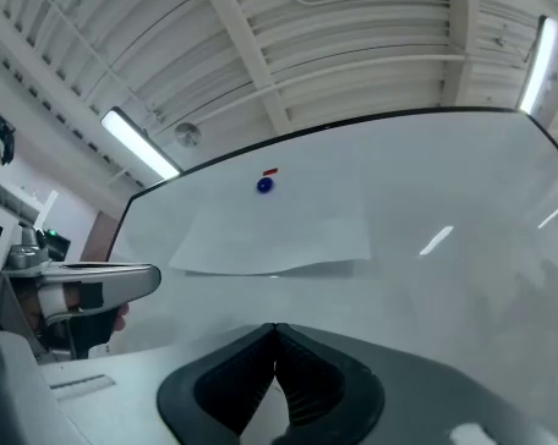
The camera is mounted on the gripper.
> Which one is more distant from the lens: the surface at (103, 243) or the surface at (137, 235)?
The surface at (103, 243)
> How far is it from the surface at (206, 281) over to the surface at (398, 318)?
25.7 centimeters
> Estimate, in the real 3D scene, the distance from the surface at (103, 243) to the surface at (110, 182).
318.8 centimeters
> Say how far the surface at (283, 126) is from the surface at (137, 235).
137.5 centimeters
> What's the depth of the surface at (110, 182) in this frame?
162.1 centimeters
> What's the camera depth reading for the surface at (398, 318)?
16.0 centimeters
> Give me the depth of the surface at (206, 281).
26.0 centimeters
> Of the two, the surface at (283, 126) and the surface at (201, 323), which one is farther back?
The surface at (283, 126)
